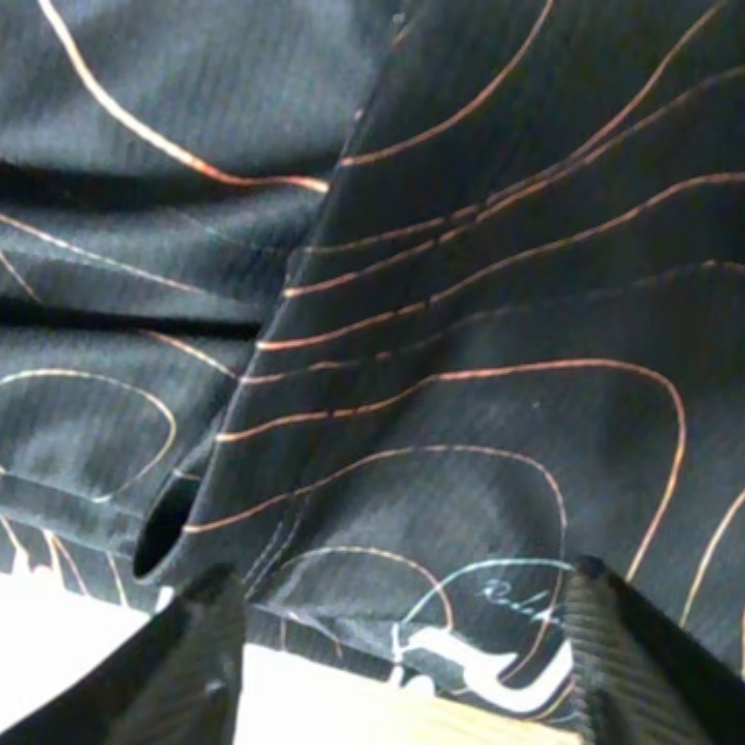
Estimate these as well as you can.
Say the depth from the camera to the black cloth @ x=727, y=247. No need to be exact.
Approximately 11cm

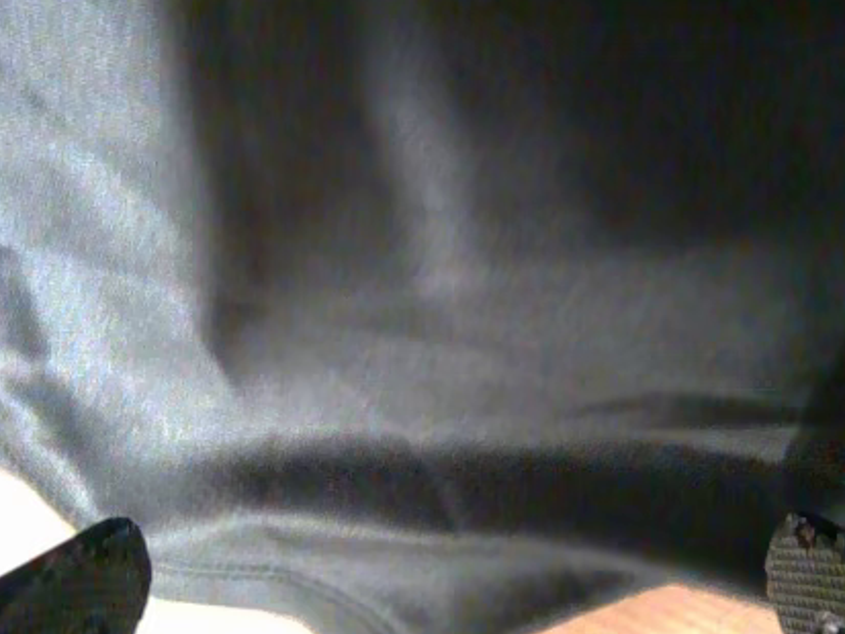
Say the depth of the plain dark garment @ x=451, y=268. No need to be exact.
Approximately 10cm

